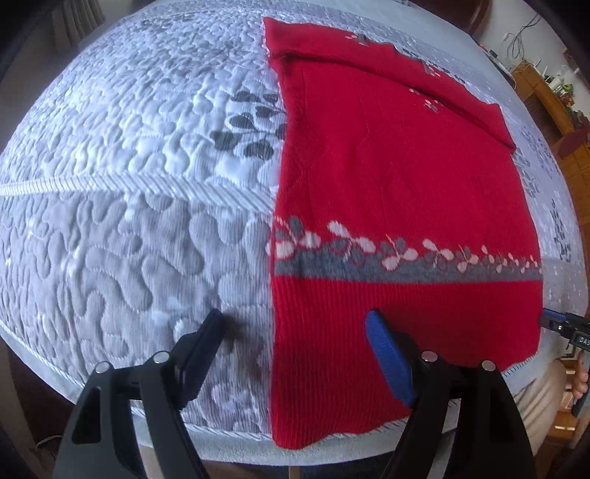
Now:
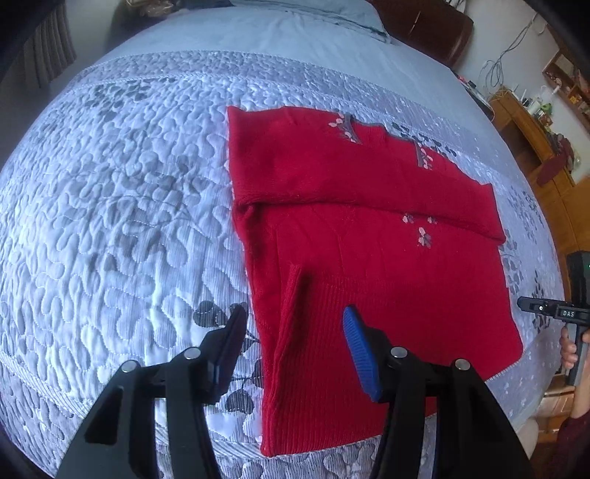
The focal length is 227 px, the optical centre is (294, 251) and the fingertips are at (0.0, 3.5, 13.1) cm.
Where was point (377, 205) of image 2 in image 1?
[387, 74]
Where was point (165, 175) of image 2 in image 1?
[215, 48]
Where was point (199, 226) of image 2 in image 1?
[242, 65]
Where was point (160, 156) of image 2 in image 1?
[210, 41]
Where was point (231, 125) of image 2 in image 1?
[267, 25]
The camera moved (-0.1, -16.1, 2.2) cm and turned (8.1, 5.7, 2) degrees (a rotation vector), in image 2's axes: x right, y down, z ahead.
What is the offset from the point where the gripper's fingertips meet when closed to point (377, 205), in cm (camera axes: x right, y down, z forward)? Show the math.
Same point in image 1: (387, 74)
Lens distortion: too large to triangulate
Depth by eye ≈ 24.9 cm
Right of the camera ≈ 9.7 cm
Down from the camera ≈ -5.4 cm
Offset = (right, down, depth) - fingertips = (9.7, -5.4, 24.9) - (0.0, 3.5, 13.1) = (9.7, -8.9, 11.8) cm
Is that point where the fingertips would close? no
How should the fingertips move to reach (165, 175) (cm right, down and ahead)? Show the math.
Same point in image 1: (215, 48)
Lens distortion: too large to triangulate
Depth by eye ≈ 20.2 cm
Right of the camera ≈ -13.5 cm
Down from the camera ≈ -8.0 cm
Offset = (right, down, depth) - fingertips = (-13.5, -8.0, 20.2) - (0.0, 3.5, 13.1) = (-13.5, -11.5, 7.1) cm
Is that point where the fingertips would close? no
